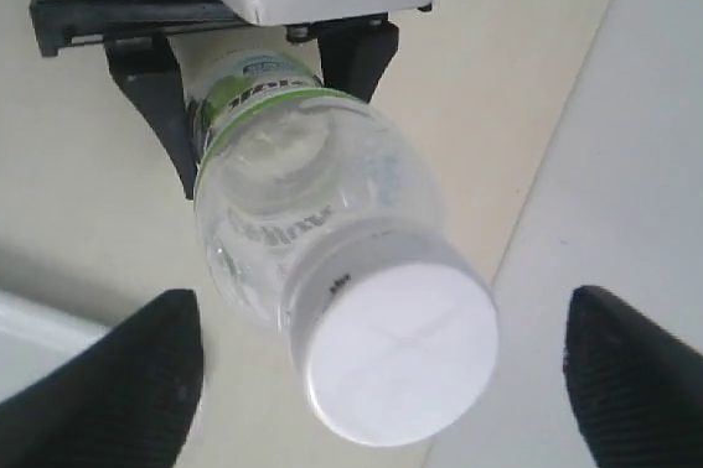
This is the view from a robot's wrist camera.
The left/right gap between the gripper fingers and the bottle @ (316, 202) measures 1.6 centimetres left.
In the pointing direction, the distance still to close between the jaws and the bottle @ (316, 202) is 2.8 centimetres.
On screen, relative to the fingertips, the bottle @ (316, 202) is higher.
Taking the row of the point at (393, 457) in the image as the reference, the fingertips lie above it.
